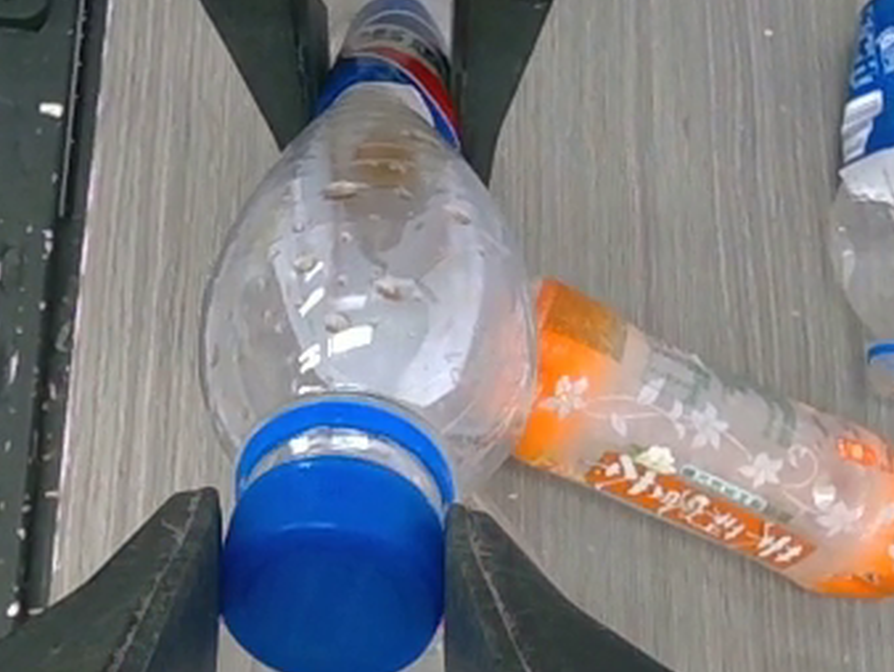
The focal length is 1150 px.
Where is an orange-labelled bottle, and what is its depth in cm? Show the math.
Location: (739, 464)
Edges: (726, 546), (795, 403)
Size in the image = sqrt((795 - 726)**2 + (546 - 403)**2) = 159 px
Physical size ~ 5.7 cm
Distance = focal length * physical size / size in the image = 1150 * 5.7 / 159 = 41.2 cm
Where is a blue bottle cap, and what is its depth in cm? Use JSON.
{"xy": [334, 551], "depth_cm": 14.0}
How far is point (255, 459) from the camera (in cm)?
15.5
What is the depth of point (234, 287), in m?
0.185
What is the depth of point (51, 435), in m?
0.435
